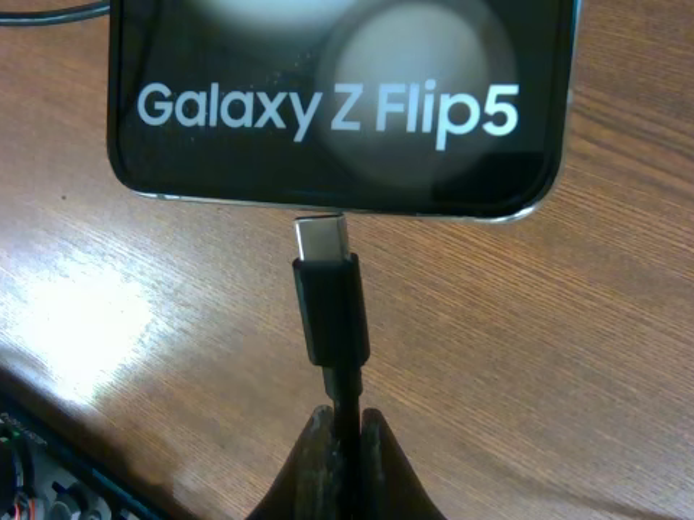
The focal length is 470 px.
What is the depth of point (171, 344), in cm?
33.3
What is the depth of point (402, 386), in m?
0.284
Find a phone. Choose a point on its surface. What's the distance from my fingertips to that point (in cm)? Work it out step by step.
Where the fingertips would meet: pixel (353, 431), depth ≈ 9.5 cm
Phone: pixel (353, 106), depth ≈ 6.6 cm
Forward = object depth - fingertip depth = 6.6 - 9.5 = -2.9 cm
Right of the fingertips ≈ 0.0 cm
Down from the fingertips ≈ -5.6 cm
Total distance = √(forward² + right² + down²) = √((-2.9)² + 0.0² + (-5.6)²) = 6.3 cm
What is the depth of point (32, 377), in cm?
37.0
